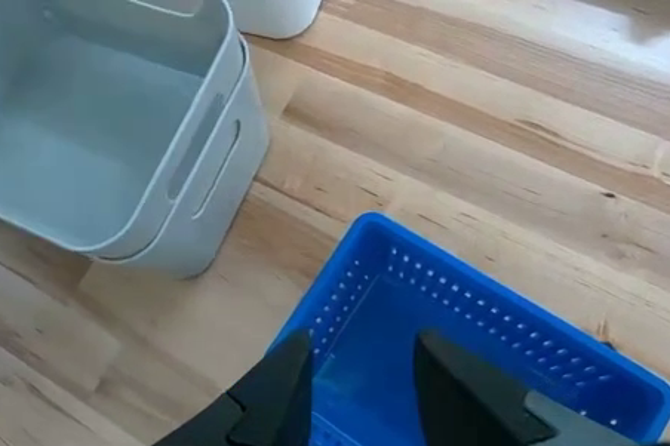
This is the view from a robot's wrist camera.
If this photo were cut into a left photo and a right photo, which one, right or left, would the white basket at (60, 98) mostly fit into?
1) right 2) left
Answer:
2) left
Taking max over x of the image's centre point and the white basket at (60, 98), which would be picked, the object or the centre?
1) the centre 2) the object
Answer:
1) the centre
